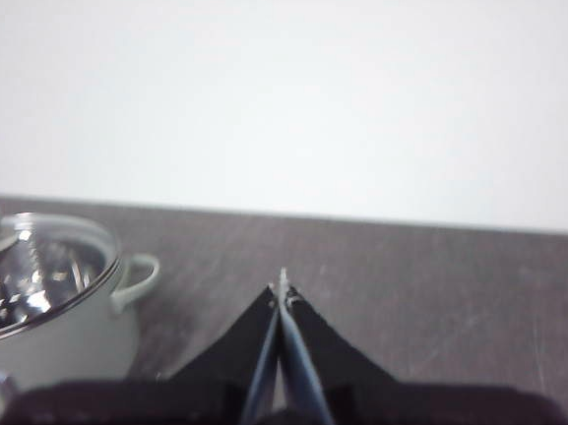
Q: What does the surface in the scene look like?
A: A dark, greyish-brown flat surface
Q: I'd like the distance from the camera to pixel 286,180. Use centimeters. Answer in a sentence.
A: The camera is 84.1cm from pixel 286,180.
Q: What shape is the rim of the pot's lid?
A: Round
Q: Please give distance of pixel 155,60 from the steamer @ 46,330. Use centimeters. Tell me briefly.
A: 57.7cm or so.
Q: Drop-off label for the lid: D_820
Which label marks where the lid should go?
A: D_820
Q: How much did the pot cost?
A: The photo can't tell us what the pot cost.
Q: Measure the straight-line distance from pixel 286,180 to pixel 45,174. Use centimeters. Tell me briefly.
A: Around 52.0cm, point to point.
